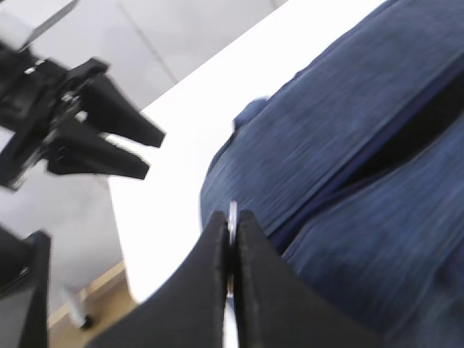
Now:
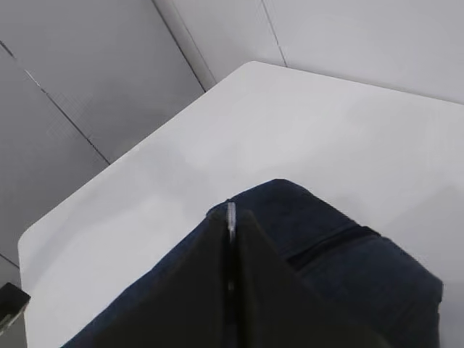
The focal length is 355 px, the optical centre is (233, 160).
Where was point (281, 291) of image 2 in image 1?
on the gripper
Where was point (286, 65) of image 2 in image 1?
out of view
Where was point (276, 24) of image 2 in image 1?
out of view
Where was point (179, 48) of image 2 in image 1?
out of view
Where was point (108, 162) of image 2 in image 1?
[175, 82]
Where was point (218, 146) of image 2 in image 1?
[300, 58]
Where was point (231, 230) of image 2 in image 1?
on the gripper
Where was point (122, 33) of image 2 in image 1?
out of view
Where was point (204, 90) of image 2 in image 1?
[275, 8]
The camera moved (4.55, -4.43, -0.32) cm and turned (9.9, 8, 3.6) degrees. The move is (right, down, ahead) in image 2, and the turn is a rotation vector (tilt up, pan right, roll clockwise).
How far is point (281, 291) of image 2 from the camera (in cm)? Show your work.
Same point in image 1: it moves with the camera, so can't triangulate
Depth by eye ≈ 7.4 cm
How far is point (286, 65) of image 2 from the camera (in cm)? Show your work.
Same point in image 1: out of view, so can't triangulate
Depth by eye ≈ 72.2 cm
